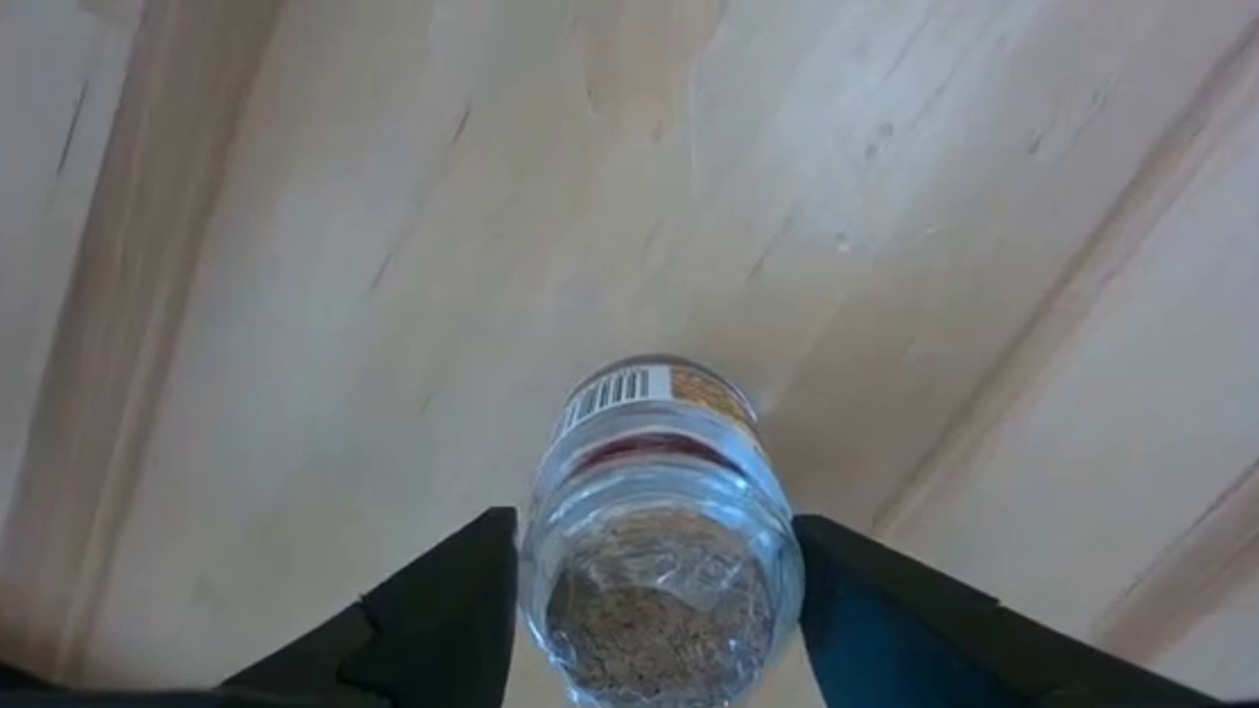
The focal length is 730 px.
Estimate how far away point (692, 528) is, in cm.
8.9
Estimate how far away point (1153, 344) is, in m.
0.132
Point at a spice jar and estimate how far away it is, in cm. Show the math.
Position in the image: (661, 580)
Endpoints: (523, 537), (792, 537)
Size in the image = 792 - 523 = 269 px
Actual size ≈ 3.5 cm
Distance = focal length × actual size / size in the image = 730 × 3.5 / 269 = 9.5 cm
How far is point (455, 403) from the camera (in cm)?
14.5
